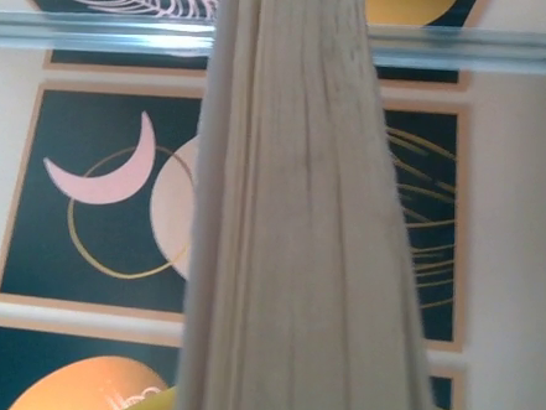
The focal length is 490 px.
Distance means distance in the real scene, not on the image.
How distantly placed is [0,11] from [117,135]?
0.881 ft

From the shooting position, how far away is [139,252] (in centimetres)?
65.5

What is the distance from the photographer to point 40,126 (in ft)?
2.338

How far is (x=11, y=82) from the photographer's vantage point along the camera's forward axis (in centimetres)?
73.4

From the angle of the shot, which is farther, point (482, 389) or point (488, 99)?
point (488, 99)

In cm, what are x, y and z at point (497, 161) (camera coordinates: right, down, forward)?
(29.6, -5.7, 64.8)

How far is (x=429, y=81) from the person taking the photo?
689mm

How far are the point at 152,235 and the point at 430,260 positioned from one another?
366mm

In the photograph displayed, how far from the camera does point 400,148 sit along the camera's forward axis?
669mm

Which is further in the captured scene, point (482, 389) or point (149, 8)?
point (149, 8)

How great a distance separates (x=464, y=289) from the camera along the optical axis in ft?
2.005

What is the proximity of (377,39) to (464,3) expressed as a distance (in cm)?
12.0

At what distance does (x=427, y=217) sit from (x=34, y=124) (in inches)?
22.68

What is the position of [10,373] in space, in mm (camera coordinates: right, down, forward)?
(-342, 220, 626)

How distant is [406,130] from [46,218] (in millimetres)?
515

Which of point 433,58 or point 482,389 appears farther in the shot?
point 433,58

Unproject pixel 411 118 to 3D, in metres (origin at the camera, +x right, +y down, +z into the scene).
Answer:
(0.191, -0.120, 0.678)

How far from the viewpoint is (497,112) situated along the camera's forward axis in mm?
667

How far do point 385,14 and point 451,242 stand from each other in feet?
1.026

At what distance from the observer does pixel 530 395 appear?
56.8 centimetres

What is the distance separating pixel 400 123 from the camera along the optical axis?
2.222 feet
